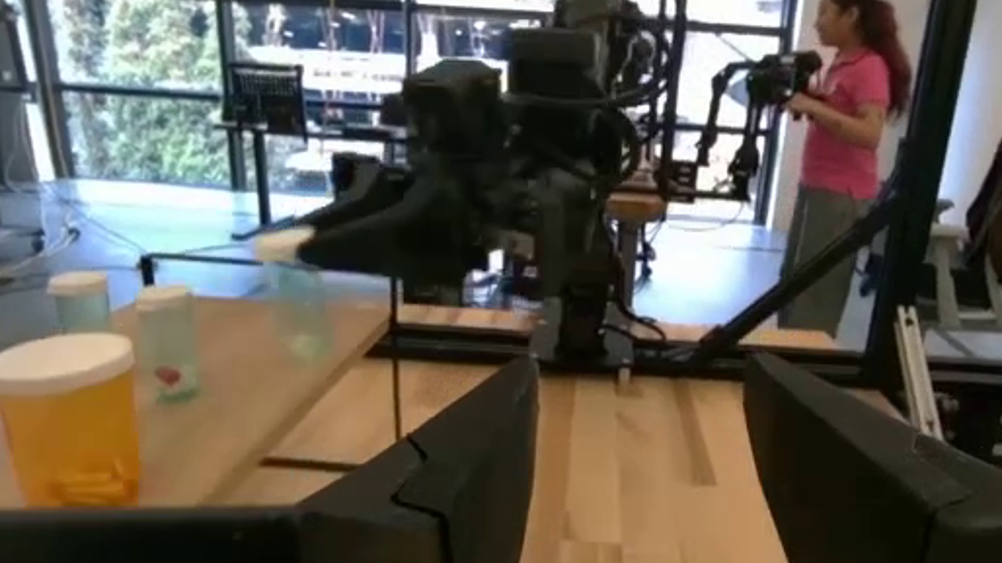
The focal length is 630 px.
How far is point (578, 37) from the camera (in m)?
0.379
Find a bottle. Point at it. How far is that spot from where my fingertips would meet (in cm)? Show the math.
Where the fingertips would meet: at (640, 385), depth: about 11.0 cm
Bottle: at (166, 300), depth: about 33.1 cm
Ahead = object depth - fingertip depth = 33.1 - 11.0 = 22.1 cm
Right of the fingertips: about -23.0 cm
Down from the fingertips: about -0.5 cm
Distance = sqrt(ahead^2 + right^2 + down^2) = sqrt(22.1^2 + (-23.0)^2 + (-0.5)^2) = 31.9 cm
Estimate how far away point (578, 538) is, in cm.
47.7
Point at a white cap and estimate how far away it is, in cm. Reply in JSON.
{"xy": [53, 365], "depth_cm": 23.7}
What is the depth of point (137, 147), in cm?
397.8
